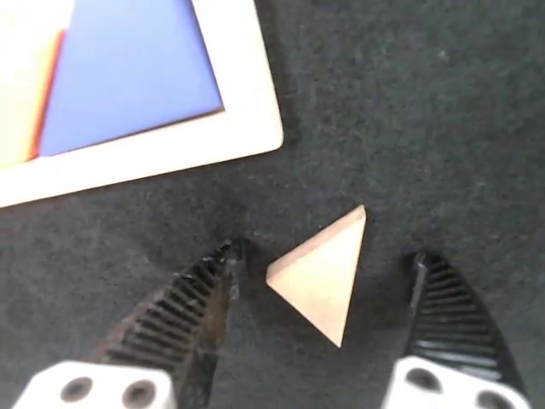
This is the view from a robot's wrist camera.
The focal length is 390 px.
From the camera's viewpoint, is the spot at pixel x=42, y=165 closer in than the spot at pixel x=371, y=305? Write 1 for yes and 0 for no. 1
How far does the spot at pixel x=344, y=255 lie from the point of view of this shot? About 11.8 centimeters from the camera.
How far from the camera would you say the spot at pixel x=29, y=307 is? The depth is 13.9 centimeters.
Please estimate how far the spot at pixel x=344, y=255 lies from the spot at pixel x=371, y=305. Around 2.5 centimeters.
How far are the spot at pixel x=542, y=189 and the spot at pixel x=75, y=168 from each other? They're about 12.7 centimeters apart.
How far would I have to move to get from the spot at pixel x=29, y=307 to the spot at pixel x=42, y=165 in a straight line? 6.2 centimeters
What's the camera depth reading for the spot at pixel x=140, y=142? Depth: 10.3 centimeters.
